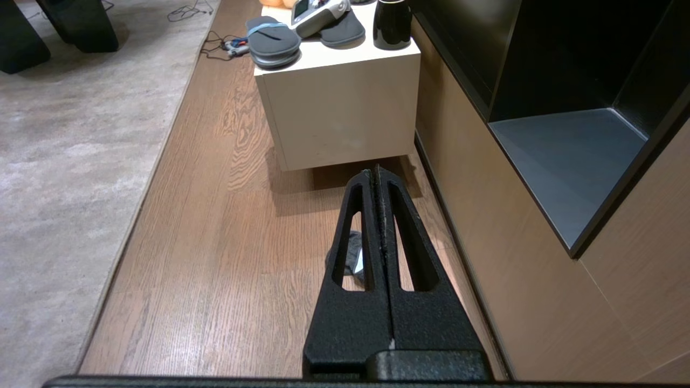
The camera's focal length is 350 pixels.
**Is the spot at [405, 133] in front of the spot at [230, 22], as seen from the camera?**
Yes

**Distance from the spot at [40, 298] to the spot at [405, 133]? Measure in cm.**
102.1

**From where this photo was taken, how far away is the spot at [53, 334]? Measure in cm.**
78.7

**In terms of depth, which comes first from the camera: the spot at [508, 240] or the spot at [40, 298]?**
spot at [508, 240]

